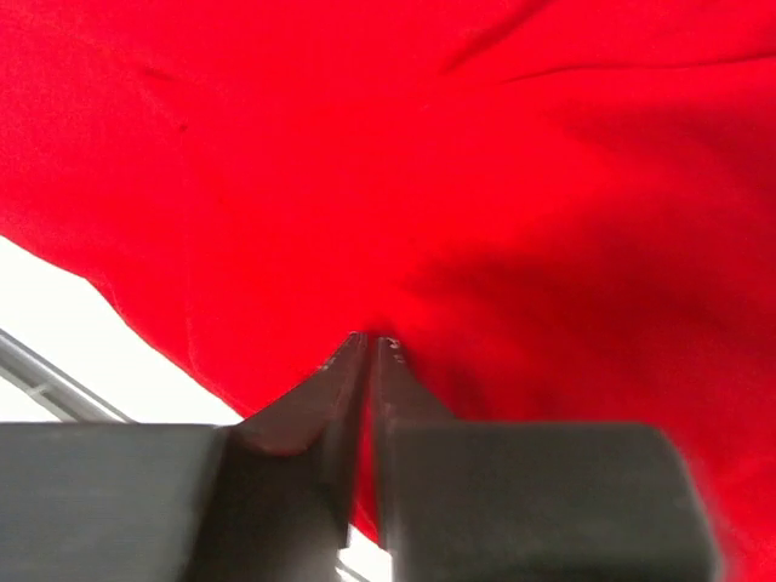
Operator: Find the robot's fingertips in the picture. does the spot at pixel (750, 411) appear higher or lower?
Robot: Lower
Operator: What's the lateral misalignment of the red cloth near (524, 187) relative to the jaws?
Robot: Right 4 centimeters
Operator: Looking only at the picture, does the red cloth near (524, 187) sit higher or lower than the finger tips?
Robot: Higher
